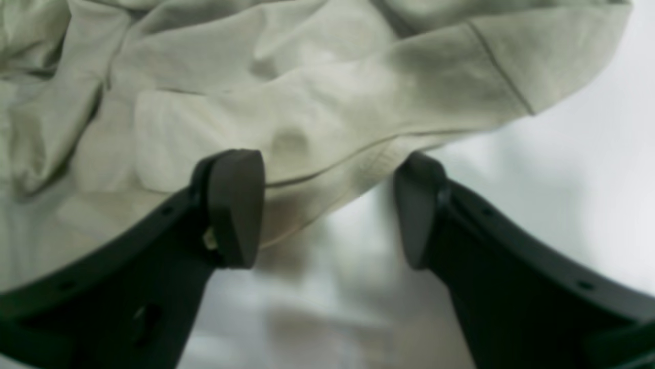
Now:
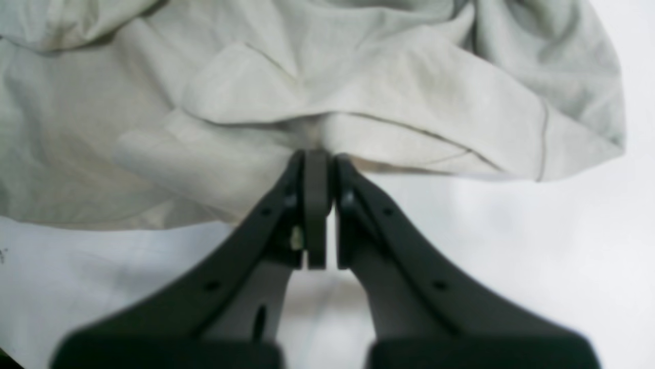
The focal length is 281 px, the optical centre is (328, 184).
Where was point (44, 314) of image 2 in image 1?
out of view
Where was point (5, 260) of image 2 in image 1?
out of view
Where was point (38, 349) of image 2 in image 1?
out of view
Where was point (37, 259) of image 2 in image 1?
out of view
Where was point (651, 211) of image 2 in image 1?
out of view
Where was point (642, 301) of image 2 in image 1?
out of view
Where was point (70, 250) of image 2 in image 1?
out of view
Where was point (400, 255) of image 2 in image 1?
on the gripper
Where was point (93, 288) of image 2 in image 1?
out of view
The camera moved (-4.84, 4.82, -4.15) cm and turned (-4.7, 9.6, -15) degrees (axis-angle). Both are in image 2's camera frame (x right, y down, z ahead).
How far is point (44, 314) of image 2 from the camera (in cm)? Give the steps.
In image 1: out of view, so can't triangulate
Depth ≈ 24.2 cm
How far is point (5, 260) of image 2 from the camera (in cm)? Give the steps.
In image 1: out of view, so can't triangulate
Depth ≈ 25.5 cm
